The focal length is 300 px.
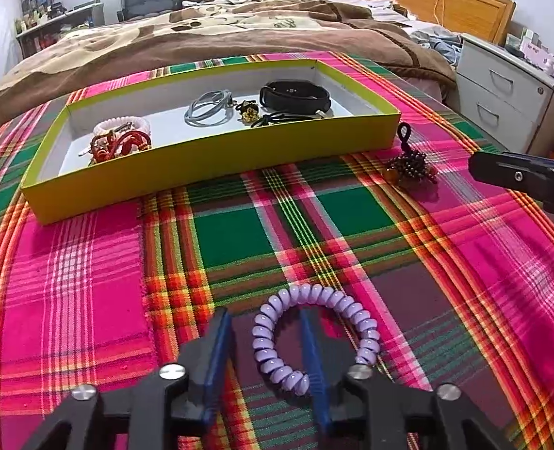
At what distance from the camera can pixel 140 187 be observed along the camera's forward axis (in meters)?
0.172

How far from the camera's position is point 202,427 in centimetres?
6.1

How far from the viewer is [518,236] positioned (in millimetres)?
169

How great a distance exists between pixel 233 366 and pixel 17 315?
12.7 centimetres

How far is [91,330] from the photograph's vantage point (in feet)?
0.378

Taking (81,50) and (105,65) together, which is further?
(81,50)

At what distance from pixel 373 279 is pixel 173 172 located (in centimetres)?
13.1

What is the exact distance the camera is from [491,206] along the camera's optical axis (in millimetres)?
190

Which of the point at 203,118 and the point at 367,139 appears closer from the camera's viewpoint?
the point at 367,139

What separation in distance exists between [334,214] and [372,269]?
43 millimetres

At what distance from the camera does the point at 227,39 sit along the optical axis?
2.435 feet

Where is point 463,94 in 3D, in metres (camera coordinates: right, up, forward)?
(0.682, 0.483, 0.863)

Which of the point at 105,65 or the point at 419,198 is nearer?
the point at 419,198

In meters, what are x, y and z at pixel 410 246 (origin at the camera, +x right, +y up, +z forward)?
(0.077, -0.012, 0.160)

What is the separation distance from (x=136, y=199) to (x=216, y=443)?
5.93 inches

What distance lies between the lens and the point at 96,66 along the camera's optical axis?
0.587 m

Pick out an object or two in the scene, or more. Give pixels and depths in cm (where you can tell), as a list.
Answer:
- cloth (490, 267): 14.9 cm
- coil bracelet (262, 332)
- tray (218, 161): 18.2 cm

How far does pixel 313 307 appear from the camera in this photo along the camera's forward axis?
131 mm
